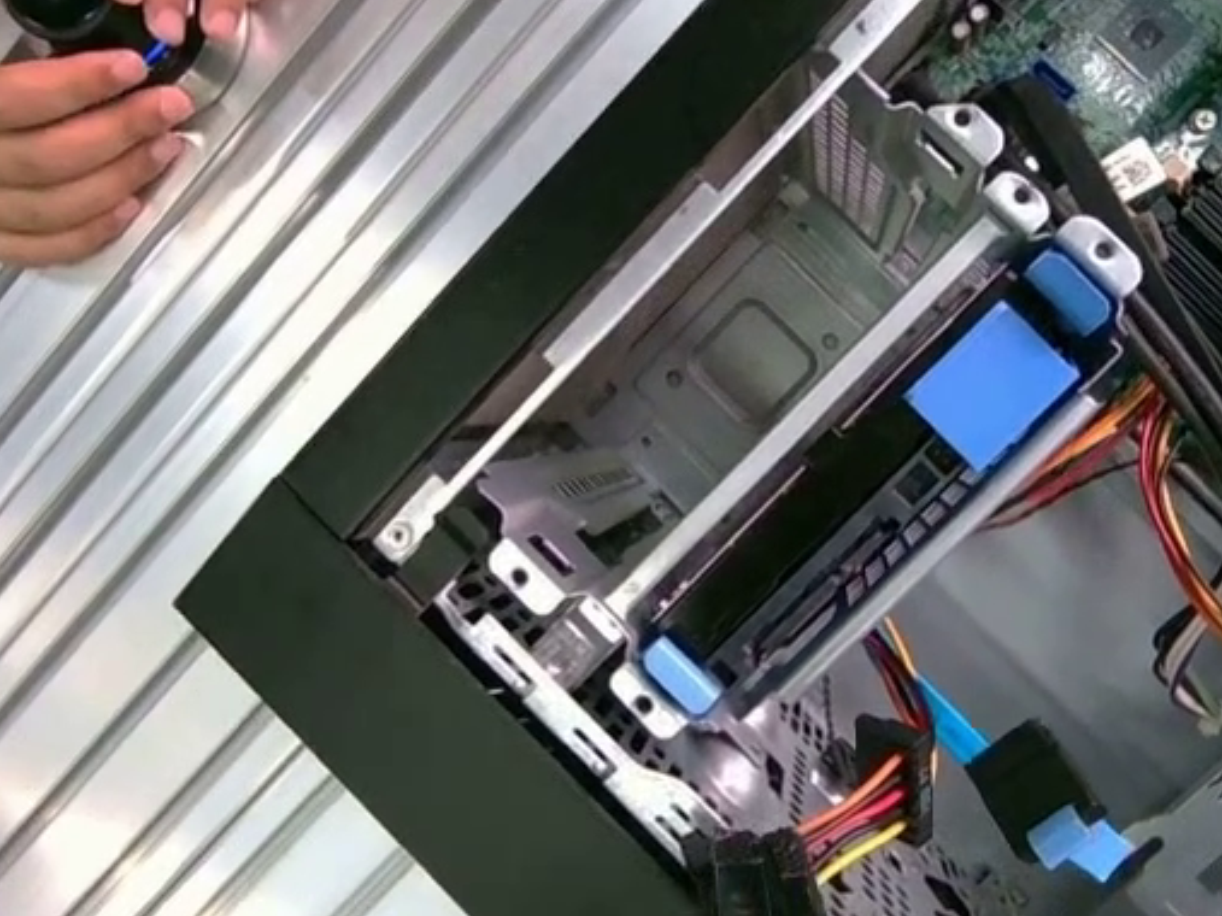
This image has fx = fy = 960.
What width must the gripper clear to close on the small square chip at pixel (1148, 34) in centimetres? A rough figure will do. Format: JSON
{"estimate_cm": 2}

